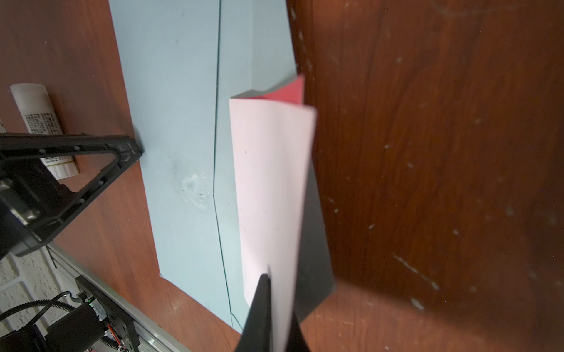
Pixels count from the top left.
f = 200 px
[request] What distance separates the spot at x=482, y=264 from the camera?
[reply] The spot at x=482, y=264 appears at a camera distance of 68 millimetres.
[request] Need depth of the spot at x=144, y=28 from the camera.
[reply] The range from the camera to the spot at x=144, y=28 is 118 millimetres.
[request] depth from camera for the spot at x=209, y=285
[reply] The camera sees the spot at x=209, y=285 at a depth of 161 millimetres.
